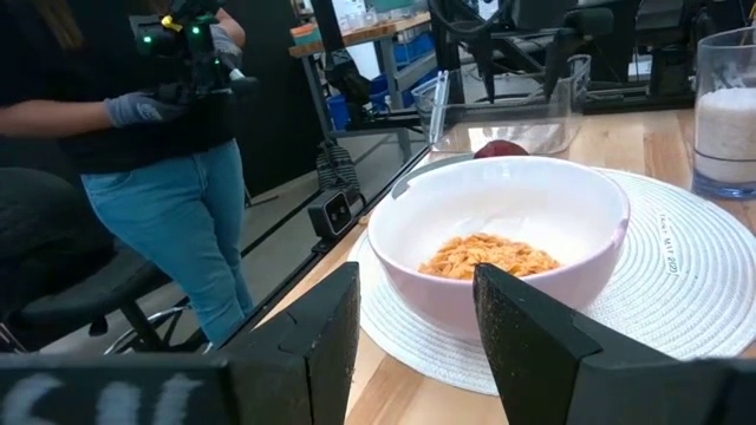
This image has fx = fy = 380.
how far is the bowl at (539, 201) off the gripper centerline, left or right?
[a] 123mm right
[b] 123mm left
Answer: [a] 123mm right
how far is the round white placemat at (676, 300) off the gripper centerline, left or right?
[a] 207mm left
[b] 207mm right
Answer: [b] 207mm right
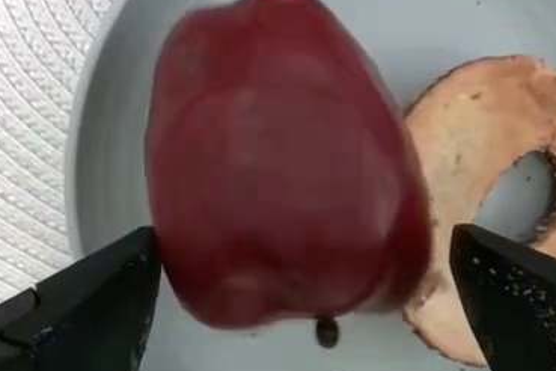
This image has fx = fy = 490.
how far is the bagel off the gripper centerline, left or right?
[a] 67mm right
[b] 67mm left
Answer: [a] 67mm right
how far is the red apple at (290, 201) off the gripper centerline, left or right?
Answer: 4mm left
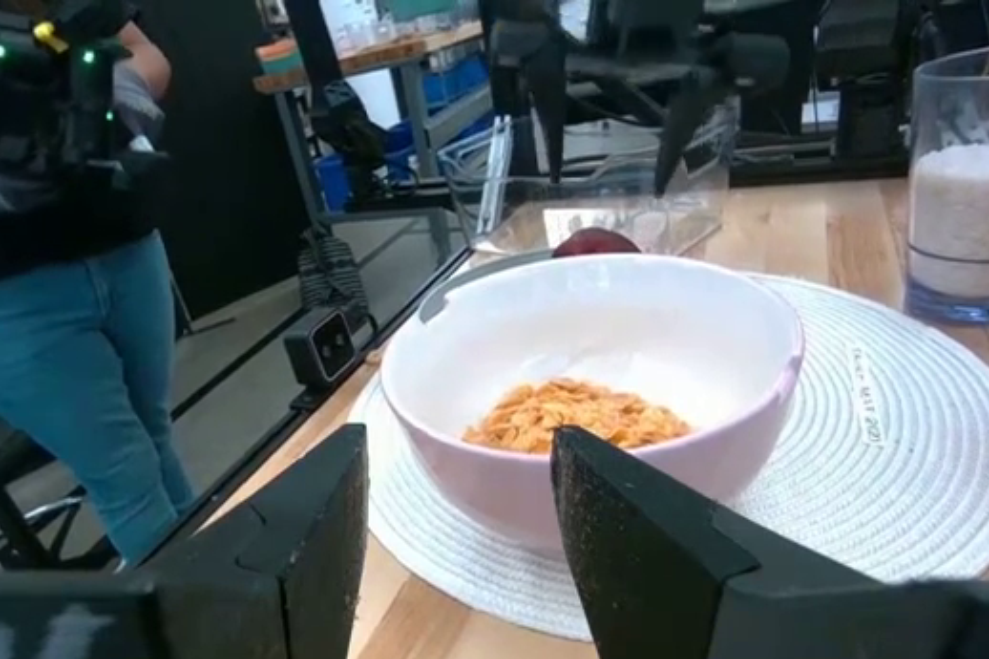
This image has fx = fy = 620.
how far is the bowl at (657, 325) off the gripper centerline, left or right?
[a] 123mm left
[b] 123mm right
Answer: [b] 123mm right
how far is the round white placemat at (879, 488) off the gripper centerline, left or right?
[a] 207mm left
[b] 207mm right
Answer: [b] 207mm right
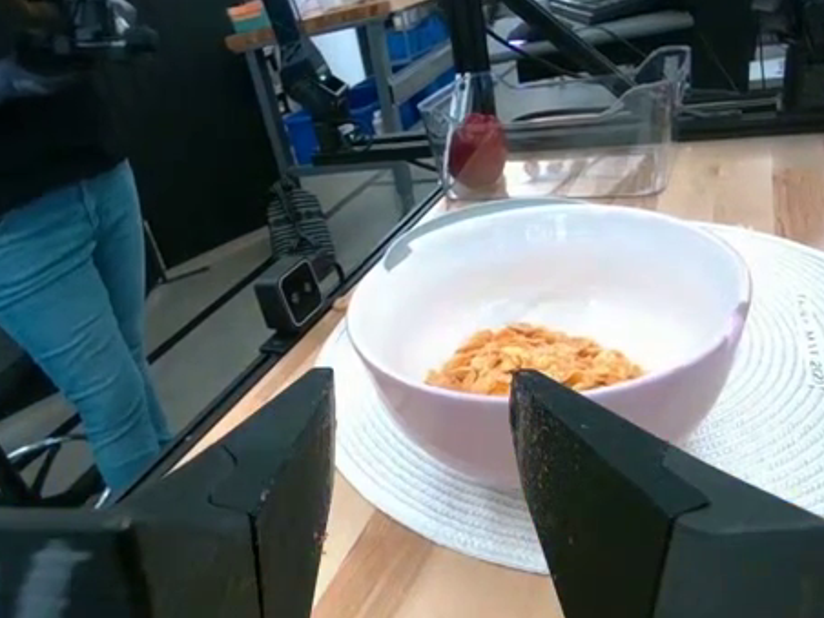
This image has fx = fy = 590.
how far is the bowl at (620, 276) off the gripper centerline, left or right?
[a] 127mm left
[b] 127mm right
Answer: [b] 127mm right
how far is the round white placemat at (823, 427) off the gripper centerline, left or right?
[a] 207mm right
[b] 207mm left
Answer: [a] 207mm right
